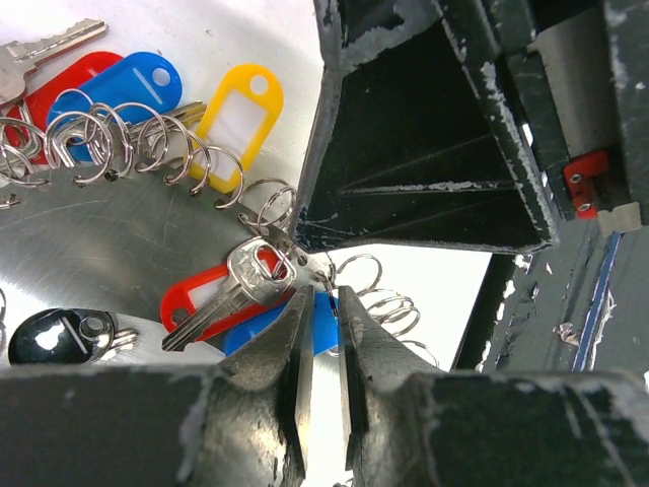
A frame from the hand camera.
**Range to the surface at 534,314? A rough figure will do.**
Somewhere near 20 cm.

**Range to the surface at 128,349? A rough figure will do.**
Somewhere near 14 cm.

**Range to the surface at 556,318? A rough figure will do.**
Somewhere near 21 cm.

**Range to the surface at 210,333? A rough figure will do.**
Somewhere near 14 cm.

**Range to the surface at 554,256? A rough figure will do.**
Somewhere near 21 cm.

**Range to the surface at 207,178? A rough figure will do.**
Somewhere near 14 cm.

